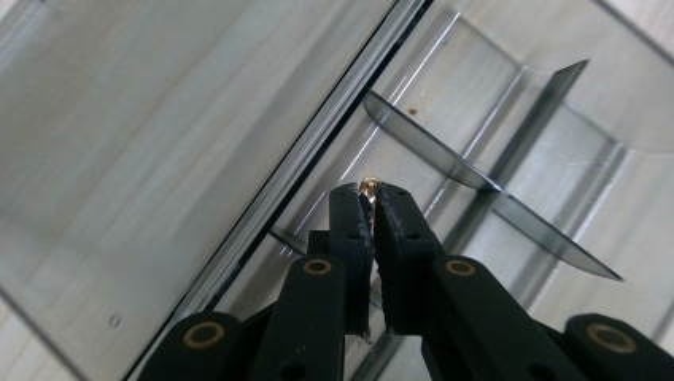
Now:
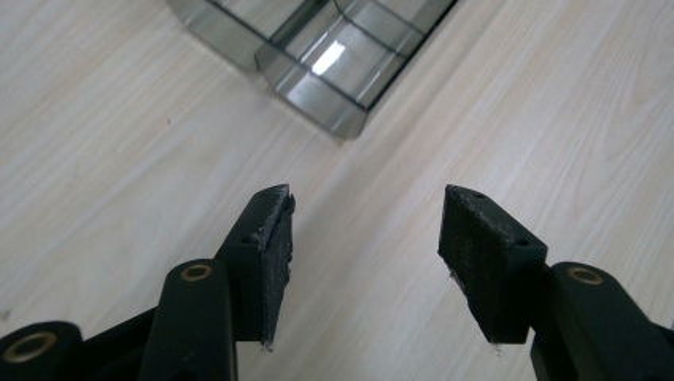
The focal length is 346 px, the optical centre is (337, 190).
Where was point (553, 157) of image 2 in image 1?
out of view
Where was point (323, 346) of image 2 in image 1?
out of view
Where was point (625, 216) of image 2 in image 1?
out of view
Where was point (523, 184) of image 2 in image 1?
out of view
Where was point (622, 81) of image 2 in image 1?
out of view
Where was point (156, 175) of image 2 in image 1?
out of view
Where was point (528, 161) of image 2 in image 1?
out of view
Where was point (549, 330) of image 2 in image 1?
on the gripper
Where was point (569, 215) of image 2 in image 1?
out of view
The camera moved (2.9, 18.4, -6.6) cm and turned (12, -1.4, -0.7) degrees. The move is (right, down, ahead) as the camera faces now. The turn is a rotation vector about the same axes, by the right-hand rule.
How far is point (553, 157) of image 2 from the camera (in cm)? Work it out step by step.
Match in image 1: out of view, so can't triangulate
Estimated depth ≈ 19.1 cm
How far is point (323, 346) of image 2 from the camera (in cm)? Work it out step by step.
Match in image 1: out of view, so can't triangulate
Estimated depth ≈ 15.9 cm
